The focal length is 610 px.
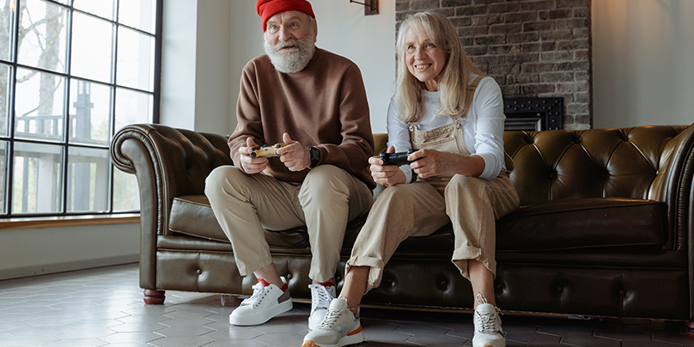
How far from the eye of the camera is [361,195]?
2099 millimetres

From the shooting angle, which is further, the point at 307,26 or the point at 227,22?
the point at 227,22

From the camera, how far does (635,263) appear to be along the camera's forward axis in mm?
1881

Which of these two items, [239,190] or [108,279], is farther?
[108,279]

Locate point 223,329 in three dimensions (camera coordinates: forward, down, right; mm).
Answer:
(1980, 508, -401)

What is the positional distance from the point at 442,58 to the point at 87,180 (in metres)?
3.08

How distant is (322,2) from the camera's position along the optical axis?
537 cm

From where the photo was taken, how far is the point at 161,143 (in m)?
2.40

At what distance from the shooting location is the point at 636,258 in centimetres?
188

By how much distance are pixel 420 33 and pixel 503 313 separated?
96 cm

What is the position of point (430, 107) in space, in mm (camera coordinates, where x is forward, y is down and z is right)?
(2080, -226, 289)

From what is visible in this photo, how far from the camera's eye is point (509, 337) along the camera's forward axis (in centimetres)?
187

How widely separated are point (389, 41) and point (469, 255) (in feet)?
12.0

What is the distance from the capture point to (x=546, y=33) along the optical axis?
443 cm

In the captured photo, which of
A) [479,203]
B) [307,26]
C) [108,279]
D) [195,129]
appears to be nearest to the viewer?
[479,203]

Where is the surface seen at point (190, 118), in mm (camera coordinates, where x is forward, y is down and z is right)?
(5093, -457, -1311)

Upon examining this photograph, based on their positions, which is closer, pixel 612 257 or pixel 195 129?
pixel 612 257

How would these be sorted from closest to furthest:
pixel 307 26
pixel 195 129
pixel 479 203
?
pixel 479 203 < pixel 307 26 < pixel 195 129

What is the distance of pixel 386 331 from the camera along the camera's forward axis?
6.43 ft

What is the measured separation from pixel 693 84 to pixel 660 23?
50cm

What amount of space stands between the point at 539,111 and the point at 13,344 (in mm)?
3693

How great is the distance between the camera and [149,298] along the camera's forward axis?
2453 millimetres

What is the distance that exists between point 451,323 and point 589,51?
9.82 feet
